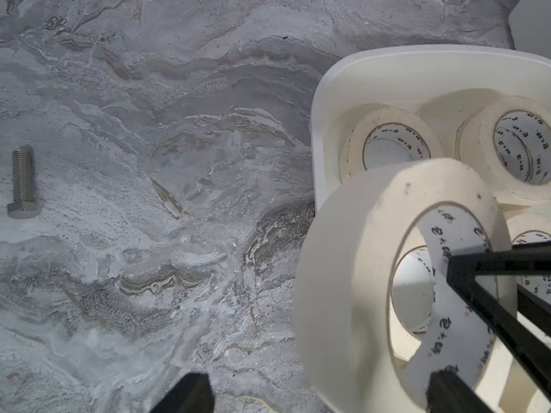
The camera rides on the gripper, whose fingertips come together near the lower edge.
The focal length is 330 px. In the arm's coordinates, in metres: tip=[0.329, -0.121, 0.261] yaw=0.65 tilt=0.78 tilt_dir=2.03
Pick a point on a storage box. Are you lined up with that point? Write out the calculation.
Storage box: at (442, 54)
Spot straight below the gripper: (275, 338)
Error right in the image ≈ 0.162 m
Error up in the image ≈ 0.268 m
Image right, in the arm's axes = (cos(yaw), sin(yaw)) = (cos(0.65), sin(0.65)) = (0.796, 0.605)
Image up, in the arm's axes = (-sin(yaw), cos(yaw)) = (-0.605, 0.796)
Move = error right * image right + error up * image up = 0.162 * (0.796, 0.605) + 0.268 * (-0.605, 0.796) = (-0.033, 0.311) m
New position = tip + move = (0.329, -0.121) + (-0.033, 0.311) = (0.296, 0.190) m
Distance to move = sqrt((-0.033)^2 + 0.311^2) = 0.313 m
Lined up (within 0.02 m)? 0.313 >= 0.02, so no
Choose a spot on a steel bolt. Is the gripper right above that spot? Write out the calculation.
Steel bolt: at (22, 182)
Spot straight below the gripper: (275, 338)
Error right in the image ≈ -0.246 m
Error up in the image ≈ 0.136 m
Image right, in the arm's axes = (cos(yaw), sin(yaw)) = (cos(0.65), sin(0.65)) = (0.796, 0.605)
Image up, in the arm's axes = (-sin(yaw), cos(yaw)) = (-0.605, 0.796)
Move = error right * image right + error up * image up = -0.246 * (0.796, 0.605) + 0.136 * (-0.605, 0.796) = (-0.278, -0.041) m
New position = tip + move = (0.329, -0.121) + (-0.278, -0.041) = (0.051, -0.162) m
Distance to move = sqrt((-0.278)^2 + (-0.041)^2) = 0.281 m
Lined up (within 0.02 m)? 0.281 >= 0.02, so no
